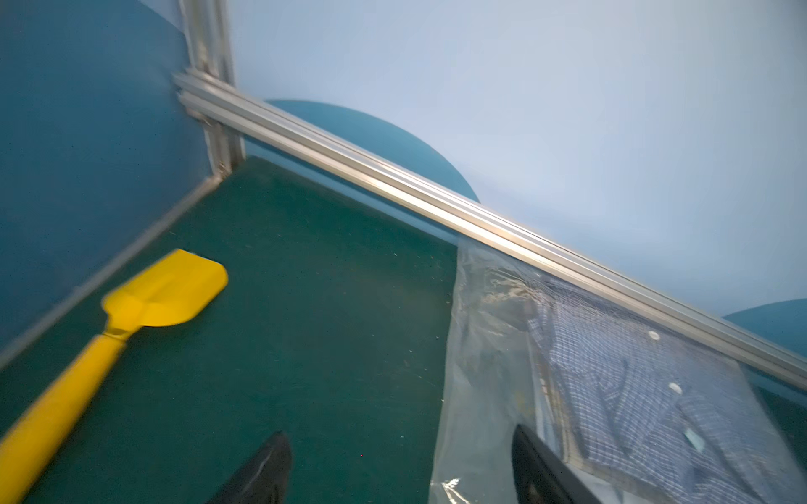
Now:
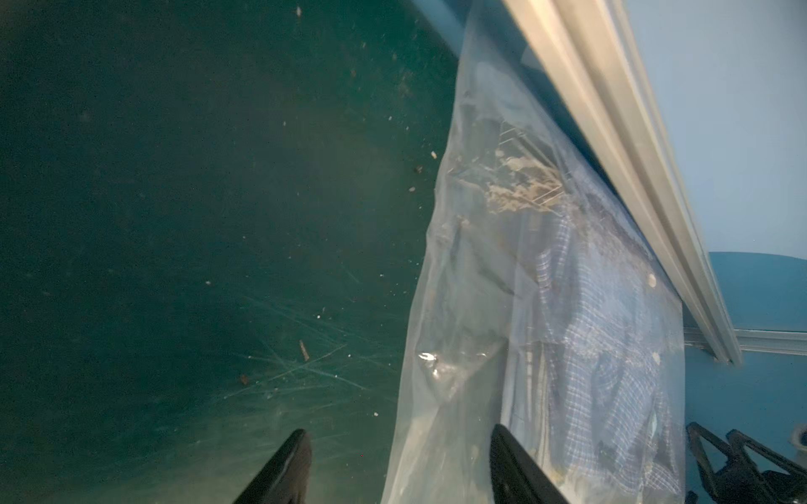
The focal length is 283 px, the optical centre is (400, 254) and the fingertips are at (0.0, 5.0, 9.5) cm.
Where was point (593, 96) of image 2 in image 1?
[516, 246]
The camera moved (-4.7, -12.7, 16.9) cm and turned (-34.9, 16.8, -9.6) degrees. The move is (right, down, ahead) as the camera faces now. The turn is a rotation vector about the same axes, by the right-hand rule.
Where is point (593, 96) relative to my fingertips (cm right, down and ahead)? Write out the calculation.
In image 1: (516, 246)
Lens distortion: small
Corrected for the turn = (516, 246) rotated by (34.9, -16.8, 9.6) degrees = (455, 71)
Shift in x = 455 - 593 = -138 px
Pixels from centre = 455 - 400 = 55 px
Depth = (focal length × move right - pixels from centre × move ahead) / shift = (283 × (-4.7) - 55 × 16.9) / (-138) = (-1330.1 - 929.5) / (-138) = -2259.6 / (-138) = 16.4 cm
Right of the camera ≈ 11.2 cm
Down from the camera ≈ -8.6 cm
From the fingertips = (right, down, depth) - fingertips = (11.2, -8.6, 16.4) - (0.0, 5.0, 9.5) = (11.2, -13.6, 6.9) cm
Is that point where the fingertips would close? no
